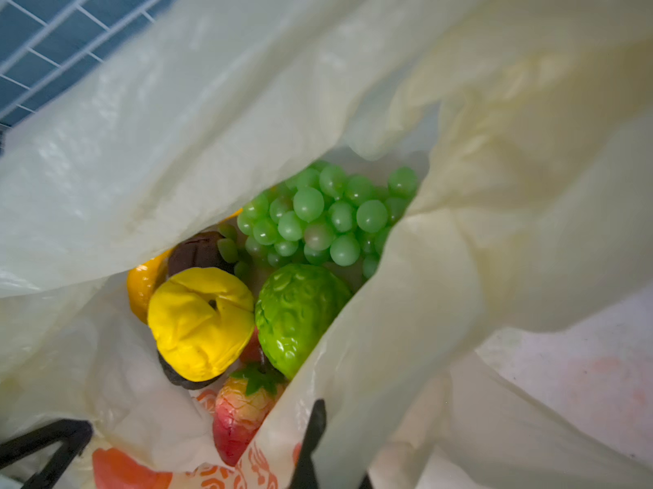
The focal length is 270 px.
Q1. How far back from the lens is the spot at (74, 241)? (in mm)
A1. Depth: 85 mm.

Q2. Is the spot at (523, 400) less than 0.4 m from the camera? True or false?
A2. true

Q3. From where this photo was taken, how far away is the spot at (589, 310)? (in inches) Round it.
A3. That's 6 in.

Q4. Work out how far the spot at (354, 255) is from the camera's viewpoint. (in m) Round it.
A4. Approximately 0.18 m.

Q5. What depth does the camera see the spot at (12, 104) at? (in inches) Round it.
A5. Depth: 19 in.

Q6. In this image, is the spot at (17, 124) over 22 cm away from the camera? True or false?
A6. true

